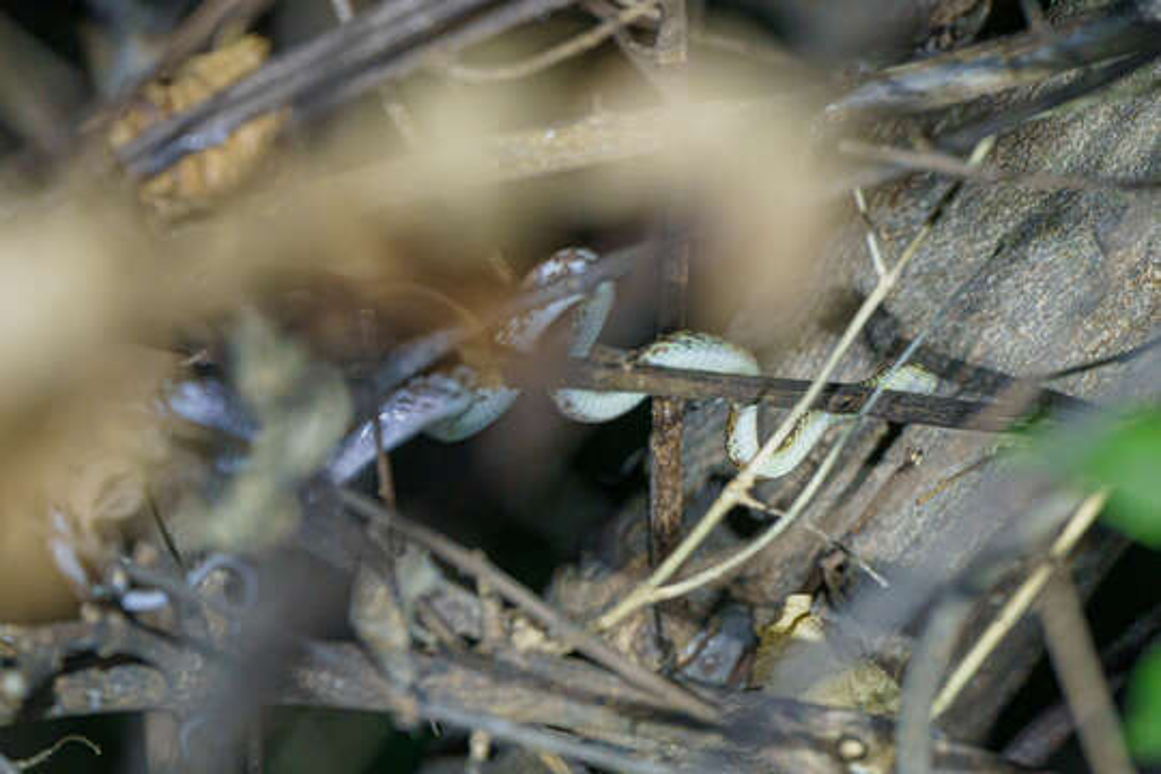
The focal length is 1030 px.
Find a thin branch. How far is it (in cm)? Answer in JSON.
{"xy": [792, 392], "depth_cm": 33.3}
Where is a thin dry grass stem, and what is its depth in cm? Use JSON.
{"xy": [766, 452], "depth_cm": 31.1}
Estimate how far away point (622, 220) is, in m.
0.46
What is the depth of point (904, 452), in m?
0.38
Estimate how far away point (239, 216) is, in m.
0.32
